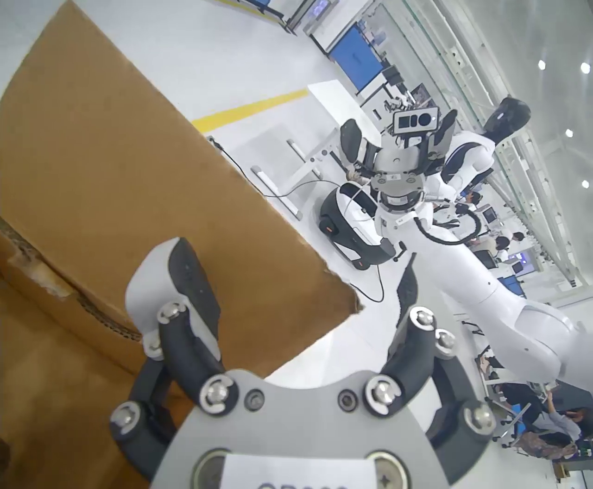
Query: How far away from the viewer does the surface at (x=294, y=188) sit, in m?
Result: about 1.769 meters
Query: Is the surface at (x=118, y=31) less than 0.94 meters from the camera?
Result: no
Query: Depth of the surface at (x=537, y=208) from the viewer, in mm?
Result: about 5979 millimeters
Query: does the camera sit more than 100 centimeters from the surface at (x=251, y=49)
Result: yes
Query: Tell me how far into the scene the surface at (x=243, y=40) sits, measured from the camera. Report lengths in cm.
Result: about 246.4 centimeters
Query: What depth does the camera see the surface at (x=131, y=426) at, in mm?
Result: about 61 millimeters
